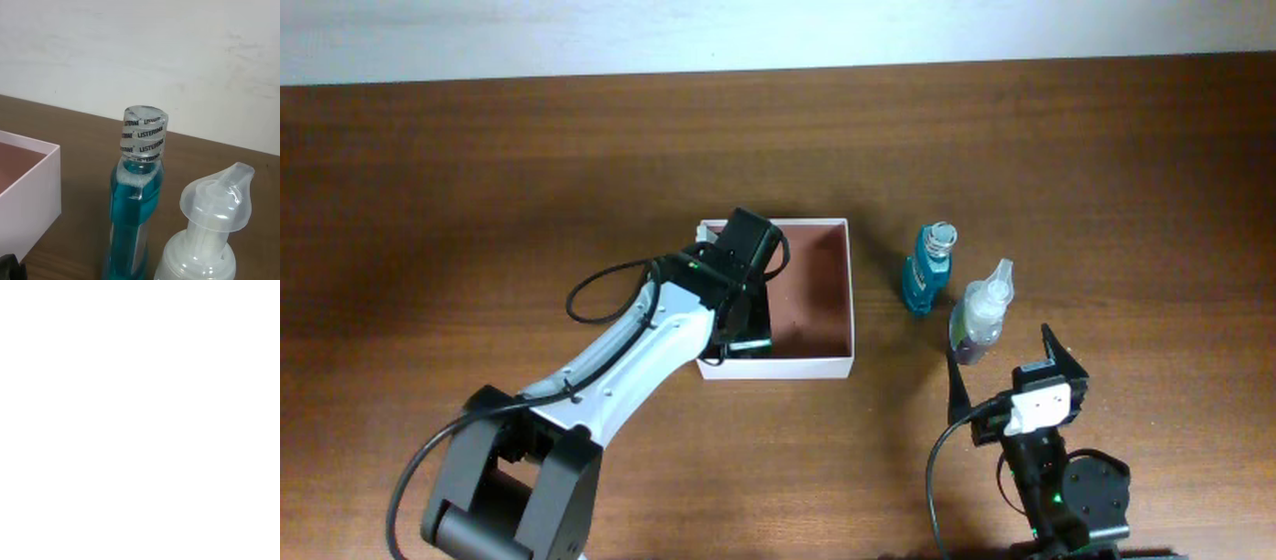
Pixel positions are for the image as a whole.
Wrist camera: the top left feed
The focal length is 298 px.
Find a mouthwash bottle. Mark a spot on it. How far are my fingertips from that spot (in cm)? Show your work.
Where the fingertips would meet: pixel (162, 270), depth ≈ 9.5 cm
Mouthwash bottle: pixel (134, 218), depth ≈ 21.1 cm
Ahead = object depth - fingertip depth = 21.1 - 9.5 = 11.6 cm
Right of the fingertips ≈ -2.0 cm
Down from the fingertips ≈ 0.5 cm
Total distance = √(ahead² + right² + down²) = √(11.6² + (-2.0)² + 0.5²) = 11.8 cm
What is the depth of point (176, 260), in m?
0.159
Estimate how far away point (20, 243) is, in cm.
28.0
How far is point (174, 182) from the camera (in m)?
0.461
